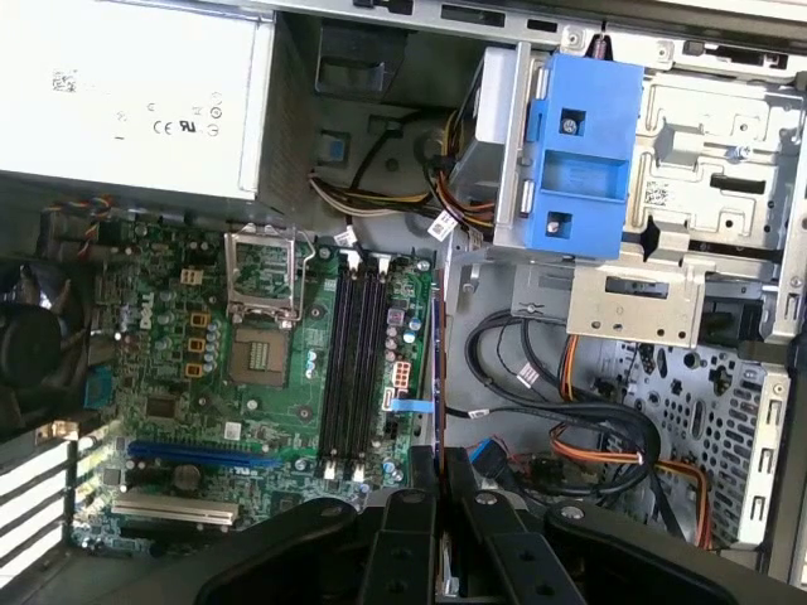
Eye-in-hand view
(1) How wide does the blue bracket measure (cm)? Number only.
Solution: 4.5
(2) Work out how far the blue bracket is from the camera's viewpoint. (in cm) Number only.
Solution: 20.9
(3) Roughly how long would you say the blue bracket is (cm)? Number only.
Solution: 8.2
